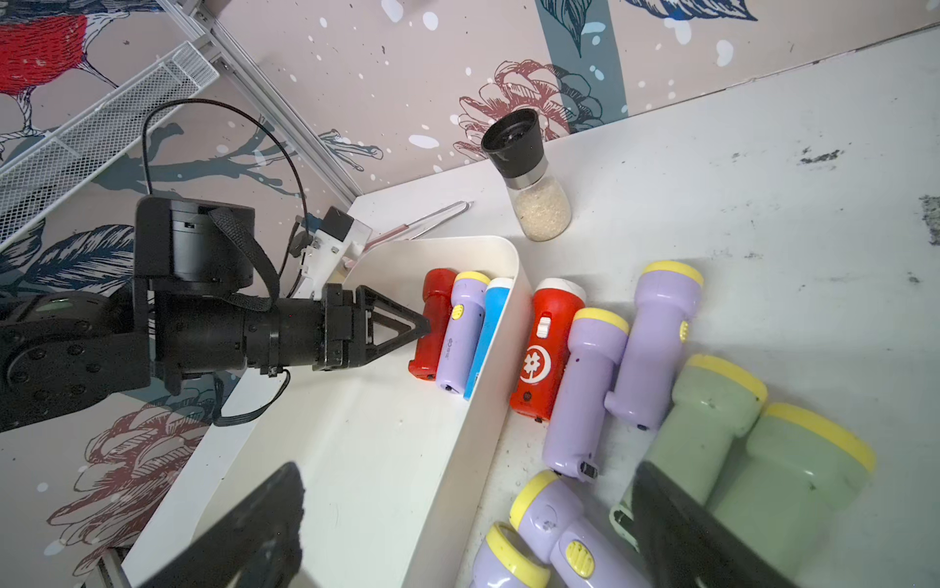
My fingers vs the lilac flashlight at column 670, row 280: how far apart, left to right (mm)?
right: 155 millimetres
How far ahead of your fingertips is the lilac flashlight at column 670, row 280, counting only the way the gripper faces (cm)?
approximately 17.0 centimetres
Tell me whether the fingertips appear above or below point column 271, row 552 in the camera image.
above
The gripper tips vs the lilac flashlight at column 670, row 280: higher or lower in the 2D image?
lower
